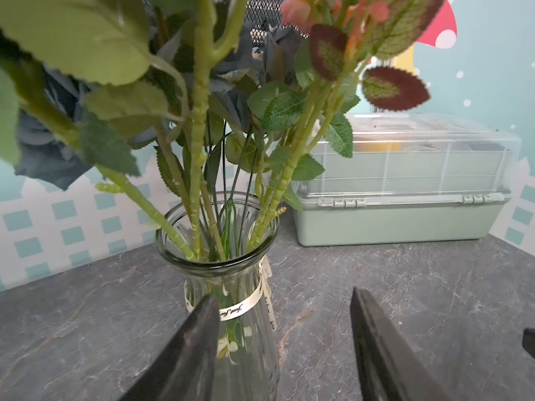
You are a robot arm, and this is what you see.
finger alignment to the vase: 0.9 inches to the left, then 7.3 inches down
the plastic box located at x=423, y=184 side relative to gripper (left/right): right
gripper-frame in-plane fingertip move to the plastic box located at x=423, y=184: 10.0 inches to the right, then 5.9 inches down
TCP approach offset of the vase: 2.8 inches
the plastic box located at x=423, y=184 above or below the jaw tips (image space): above
